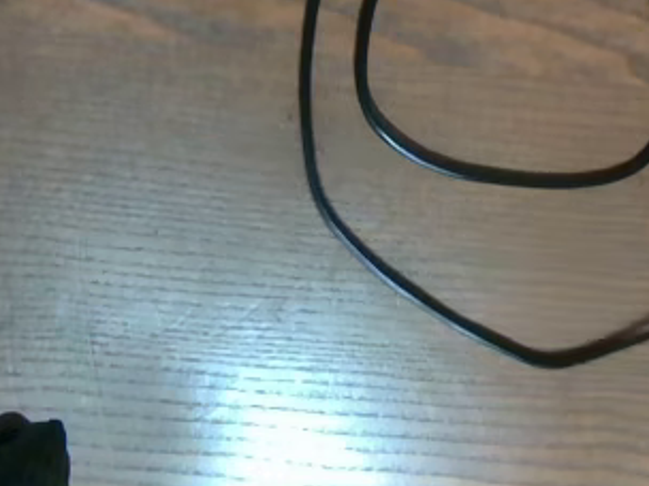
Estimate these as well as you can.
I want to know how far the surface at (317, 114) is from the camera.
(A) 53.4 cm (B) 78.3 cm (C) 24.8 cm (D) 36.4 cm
C
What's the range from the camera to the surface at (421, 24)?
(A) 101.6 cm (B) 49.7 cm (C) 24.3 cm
C
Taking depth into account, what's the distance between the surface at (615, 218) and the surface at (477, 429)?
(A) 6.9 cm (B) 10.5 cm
B
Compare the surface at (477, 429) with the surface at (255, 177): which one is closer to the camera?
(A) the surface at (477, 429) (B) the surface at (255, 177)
B
